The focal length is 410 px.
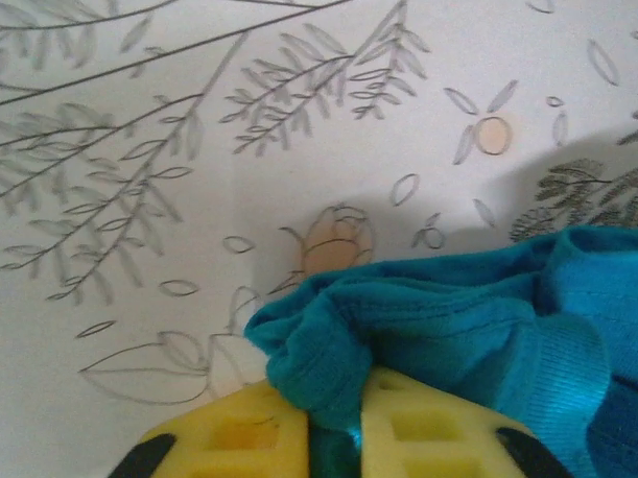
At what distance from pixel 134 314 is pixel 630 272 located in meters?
0.105

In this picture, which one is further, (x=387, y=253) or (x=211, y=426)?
(x=387, y=253)

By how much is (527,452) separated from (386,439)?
0.020m

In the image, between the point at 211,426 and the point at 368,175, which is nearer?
the point at 211,426

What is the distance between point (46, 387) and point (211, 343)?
35 mm

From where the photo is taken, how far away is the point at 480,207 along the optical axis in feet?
0.321

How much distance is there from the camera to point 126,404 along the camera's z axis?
89 mm

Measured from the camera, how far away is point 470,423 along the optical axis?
0.214ft

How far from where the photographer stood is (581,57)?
0.098 metres

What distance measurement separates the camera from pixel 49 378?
0.085 metres

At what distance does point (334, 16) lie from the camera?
0.284 ft

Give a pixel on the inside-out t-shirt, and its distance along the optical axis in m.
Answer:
[459,342], 0.078 m

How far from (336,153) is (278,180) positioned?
0.56 inches

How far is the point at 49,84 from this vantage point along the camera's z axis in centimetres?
7.9

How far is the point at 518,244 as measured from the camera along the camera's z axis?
9.9 cm

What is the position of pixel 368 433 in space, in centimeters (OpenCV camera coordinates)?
(0.8, 3.1, 6.3)

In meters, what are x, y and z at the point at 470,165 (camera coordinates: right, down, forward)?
(0.036, -0.018, 0.096)
